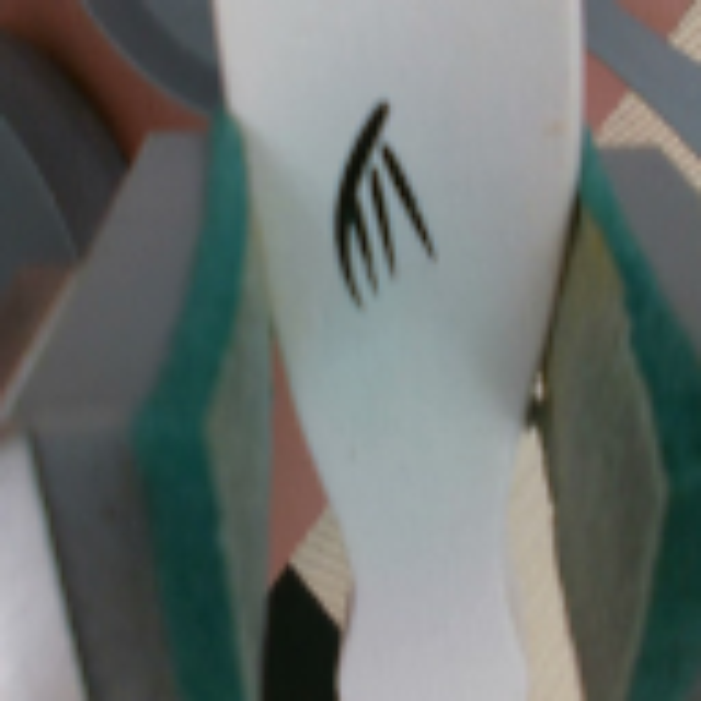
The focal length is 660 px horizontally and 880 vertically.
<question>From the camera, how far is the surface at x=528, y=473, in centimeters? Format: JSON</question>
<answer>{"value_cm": 29.4}</answer>
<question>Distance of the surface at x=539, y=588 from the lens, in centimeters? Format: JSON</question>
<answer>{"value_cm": 30.9}</answer>
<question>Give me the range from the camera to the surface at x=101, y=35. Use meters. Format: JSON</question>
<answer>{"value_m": 0.212}</answer>
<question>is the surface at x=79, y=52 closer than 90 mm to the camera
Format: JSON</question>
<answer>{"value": false}</answer>
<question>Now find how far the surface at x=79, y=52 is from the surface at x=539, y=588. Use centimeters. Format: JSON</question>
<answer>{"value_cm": 25.0}</answer>
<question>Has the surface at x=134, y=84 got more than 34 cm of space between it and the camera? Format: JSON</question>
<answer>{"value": false}</answer>
